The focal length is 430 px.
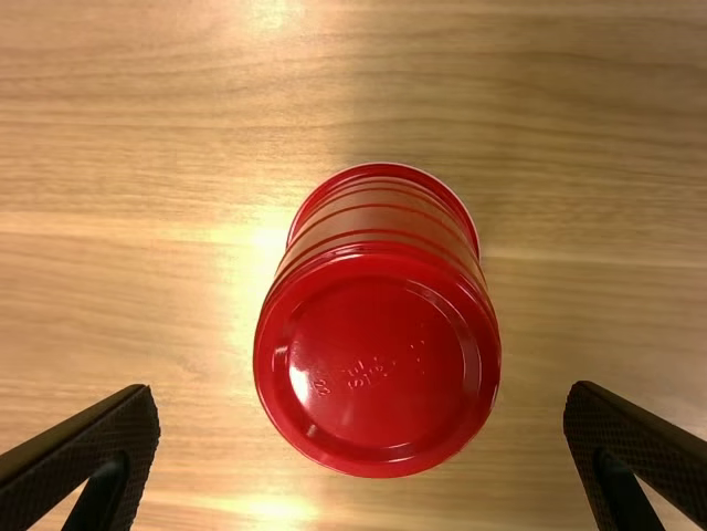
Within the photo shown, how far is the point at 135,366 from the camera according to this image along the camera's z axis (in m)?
0.238

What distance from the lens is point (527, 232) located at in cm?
20.5

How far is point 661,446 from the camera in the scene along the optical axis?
0.206 ft

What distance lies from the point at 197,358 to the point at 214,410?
0.033 meters

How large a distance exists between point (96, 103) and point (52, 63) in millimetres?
26

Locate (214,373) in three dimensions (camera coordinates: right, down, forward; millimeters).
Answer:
(-78, 60, 235)

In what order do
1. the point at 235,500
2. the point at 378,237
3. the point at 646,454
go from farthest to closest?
1. the point at 235,500
2. the point at 378,237
3. the point at 646,454

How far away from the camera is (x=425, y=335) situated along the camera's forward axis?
0.333 feet

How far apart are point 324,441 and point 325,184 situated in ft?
0.412

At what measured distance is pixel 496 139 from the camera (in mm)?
195

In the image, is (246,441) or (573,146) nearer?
(573,146)

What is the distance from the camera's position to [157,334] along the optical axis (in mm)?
232

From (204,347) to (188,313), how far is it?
21mm

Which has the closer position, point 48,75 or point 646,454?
point 646,454

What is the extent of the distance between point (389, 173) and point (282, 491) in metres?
0.192

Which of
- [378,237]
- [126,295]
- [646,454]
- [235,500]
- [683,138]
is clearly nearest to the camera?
[646,454]

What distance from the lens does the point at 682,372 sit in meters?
0.217

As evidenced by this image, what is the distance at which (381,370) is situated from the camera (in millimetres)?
104

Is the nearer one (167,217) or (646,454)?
(646,454)

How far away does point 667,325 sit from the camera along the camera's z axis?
0.212 metres

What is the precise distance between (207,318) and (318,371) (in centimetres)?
14.0

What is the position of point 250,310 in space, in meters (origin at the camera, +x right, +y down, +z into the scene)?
(-0.056, 0.024, 0.224)

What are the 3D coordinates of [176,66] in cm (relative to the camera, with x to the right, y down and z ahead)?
(-8.3, -9.0, 19.6)
